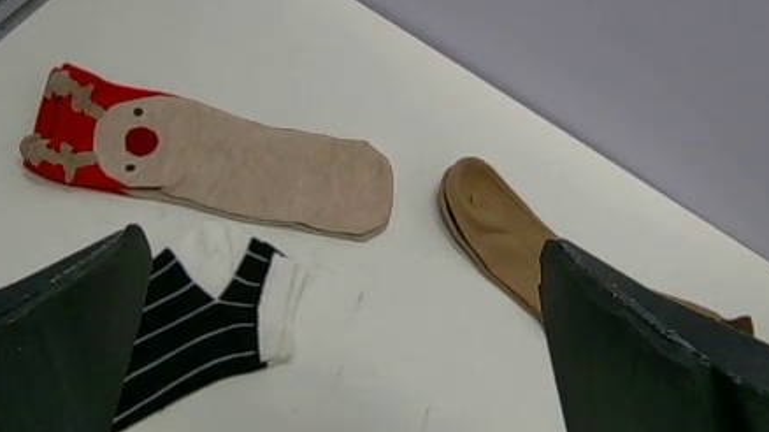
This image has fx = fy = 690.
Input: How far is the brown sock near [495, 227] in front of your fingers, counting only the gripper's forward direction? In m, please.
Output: The brown sock near [495, 227] is 0.223 meters ahead.
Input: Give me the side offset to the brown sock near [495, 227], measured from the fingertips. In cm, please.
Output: Close to 10.0 centimeters right.
